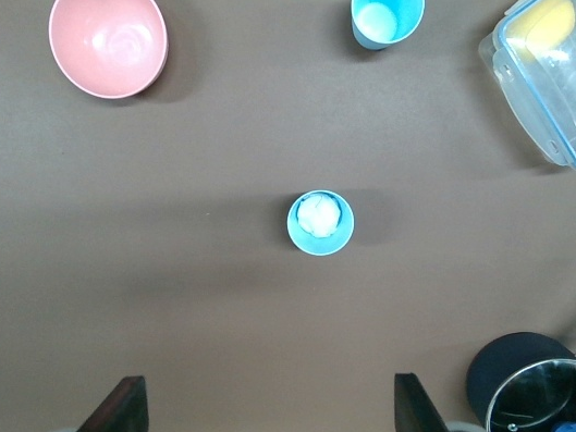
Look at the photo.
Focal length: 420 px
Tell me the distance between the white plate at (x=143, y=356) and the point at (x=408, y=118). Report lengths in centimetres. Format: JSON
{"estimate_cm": null}

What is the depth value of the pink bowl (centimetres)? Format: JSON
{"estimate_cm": 52.6}

